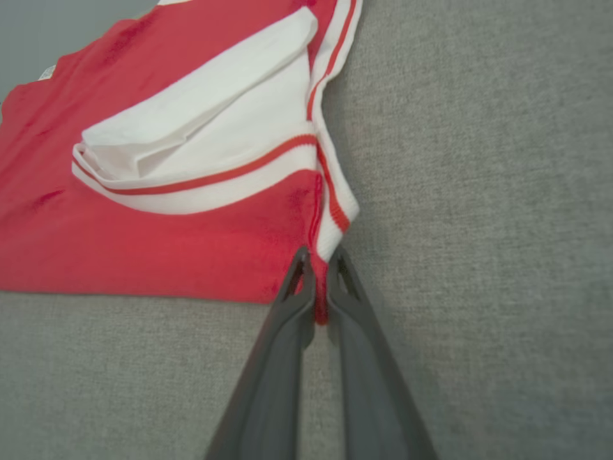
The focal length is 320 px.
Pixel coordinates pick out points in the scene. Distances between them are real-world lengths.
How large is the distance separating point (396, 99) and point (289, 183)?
0.055 meters

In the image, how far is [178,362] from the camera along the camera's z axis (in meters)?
0.127

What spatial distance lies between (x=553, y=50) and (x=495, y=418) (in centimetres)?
12.0

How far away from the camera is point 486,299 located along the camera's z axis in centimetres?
8.9

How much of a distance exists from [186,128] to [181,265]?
0.062 metres

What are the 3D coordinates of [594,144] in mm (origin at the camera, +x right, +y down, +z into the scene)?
(85, -25, 90)

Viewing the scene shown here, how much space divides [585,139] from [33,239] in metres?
0.270

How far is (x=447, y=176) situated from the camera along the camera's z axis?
0.104m

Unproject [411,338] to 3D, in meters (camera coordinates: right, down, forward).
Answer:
(0.031, 0.033, 0.094)

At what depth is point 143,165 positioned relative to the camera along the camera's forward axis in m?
0.148

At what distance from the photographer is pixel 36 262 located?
7.14 inches

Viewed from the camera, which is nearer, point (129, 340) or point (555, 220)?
point (555, 220)

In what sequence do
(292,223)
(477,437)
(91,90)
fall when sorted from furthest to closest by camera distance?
(91,90), (292,223), (477,437)

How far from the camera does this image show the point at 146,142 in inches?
5.64

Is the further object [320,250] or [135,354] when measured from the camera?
[135,354]

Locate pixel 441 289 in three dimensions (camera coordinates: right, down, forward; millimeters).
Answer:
(41, 18, 95)

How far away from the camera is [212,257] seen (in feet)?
0.414

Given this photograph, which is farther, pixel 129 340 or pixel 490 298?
pixel 129 340

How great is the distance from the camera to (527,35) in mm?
111

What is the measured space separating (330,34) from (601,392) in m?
0.164

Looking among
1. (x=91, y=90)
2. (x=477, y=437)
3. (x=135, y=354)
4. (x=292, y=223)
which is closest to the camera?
(x=477, y=437)

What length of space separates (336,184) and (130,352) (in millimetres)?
118

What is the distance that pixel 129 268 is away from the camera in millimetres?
145
